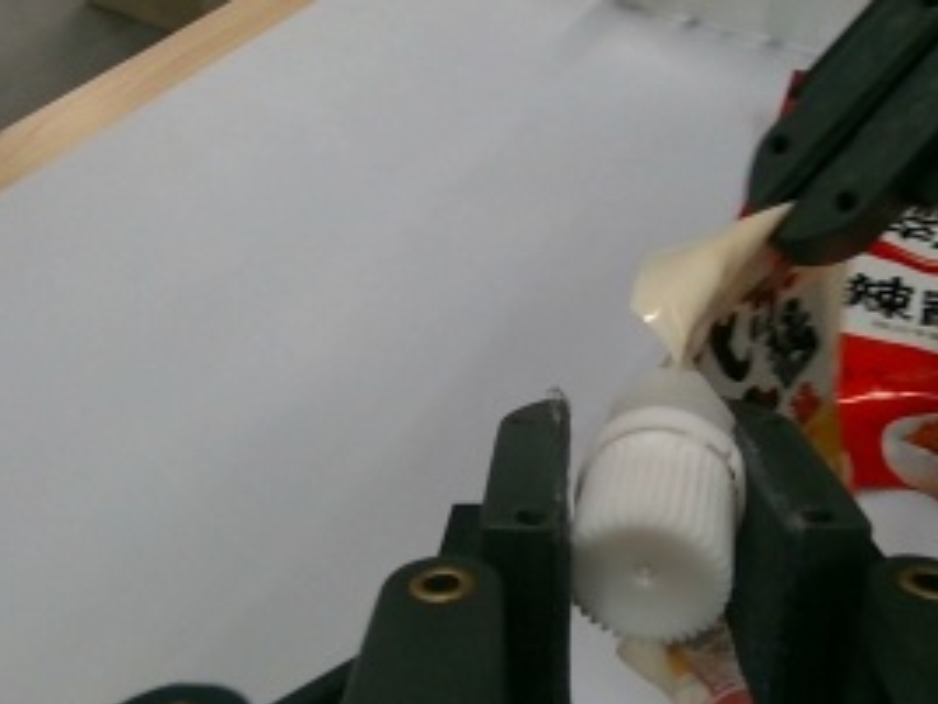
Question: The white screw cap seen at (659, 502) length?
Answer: Approximately 3.5cm.

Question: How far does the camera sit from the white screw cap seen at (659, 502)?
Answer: Approximately 8.5cm.

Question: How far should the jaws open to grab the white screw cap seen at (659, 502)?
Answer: Approximately 1.9cm.

